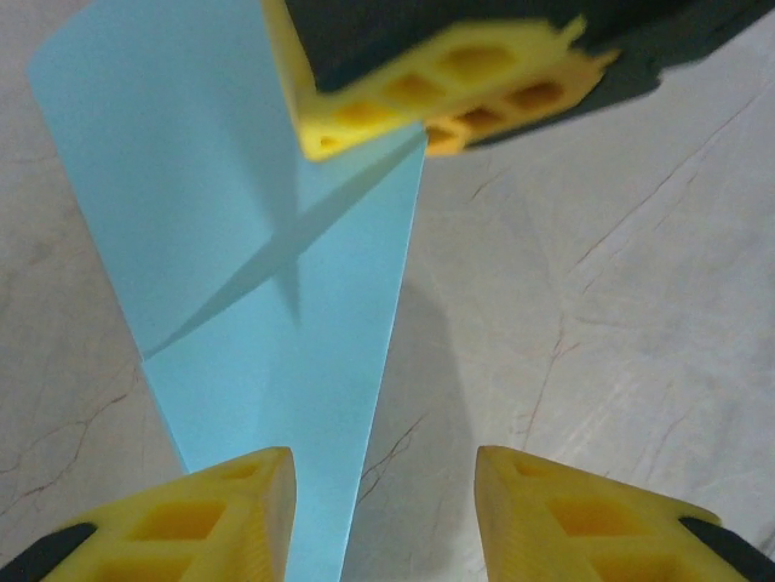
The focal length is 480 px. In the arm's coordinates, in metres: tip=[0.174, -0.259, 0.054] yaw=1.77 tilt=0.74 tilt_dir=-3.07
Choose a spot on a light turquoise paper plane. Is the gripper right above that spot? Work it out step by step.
Light turquoise paper plane: pixel (279, 317)
Where the gripper would land: (368, 460)
Error right in the image ≈ -0.025 m
Error up in the image ≈ 0.039 m
Image right, in the arm's axes = (cos(yaw), sin(yaw)) = (cos(1.77), sin(1.77)) = (-0.198, 0.980)
Image up, in the arm's axes = (-sin(yaw), cos(yaw)) = (-0.980, -0.198)
Move = error right · image right + error up · image up = -0.025 · (-0.198, 0.980) + 0.039 · (-0.980, -0.198) = (-0.033, -0.032) m
New position = tip + move = (0.174, -0.259) + (-0.033, -0.032) = (0.141, -0.291) m
Length of the move = √((-0.033)² + (-0.032)²) = 0.046 m
Lined up (within 0.02 m)? 0.046 ≥ 0.02, so no
